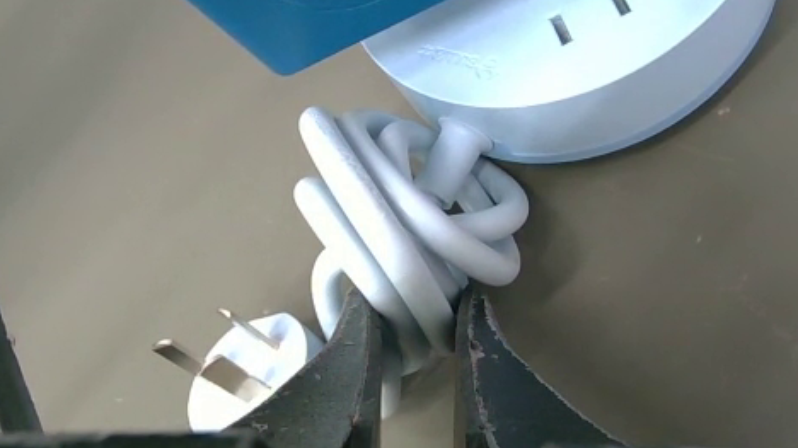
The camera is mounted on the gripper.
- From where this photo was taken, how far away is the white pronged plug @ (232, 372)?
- 6.1 inches.
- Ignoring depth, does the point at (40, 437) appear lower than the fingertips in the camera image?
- Yes.
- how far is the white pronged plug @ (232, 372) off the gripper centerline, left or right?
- Left: 1.8 inches.
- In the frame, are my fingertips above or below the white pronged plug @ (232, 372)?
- Above.
